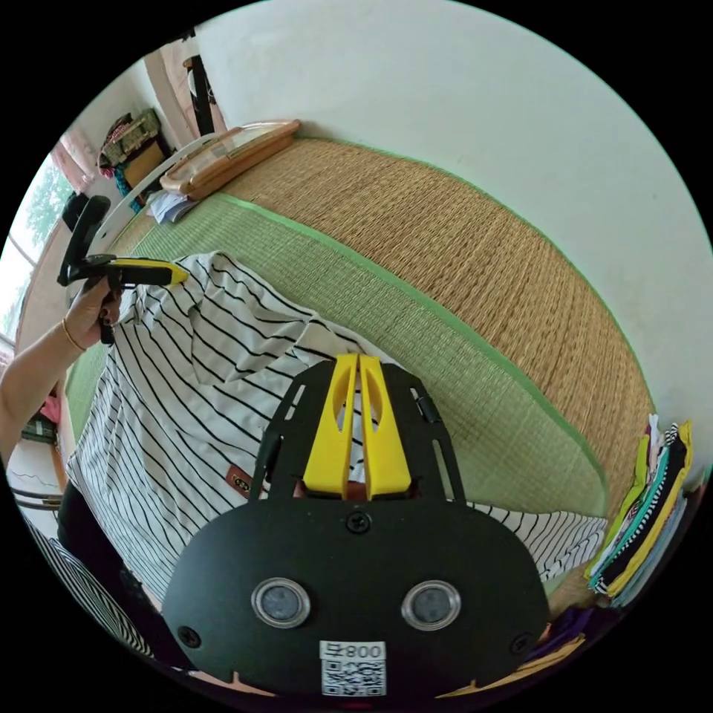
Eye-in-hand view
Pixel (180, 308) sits 24.8 cm from the camera.
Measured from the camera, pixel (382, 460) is 6.6 cm away.
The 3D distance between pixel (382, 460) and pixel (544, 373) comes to 28.2 cm.
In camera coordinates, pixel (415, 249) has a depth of 26.1 cm.
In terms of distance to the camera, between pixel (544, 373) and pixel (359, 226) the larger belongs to pixel (359, 226).
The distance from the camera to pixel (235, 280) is 25.4 cm.
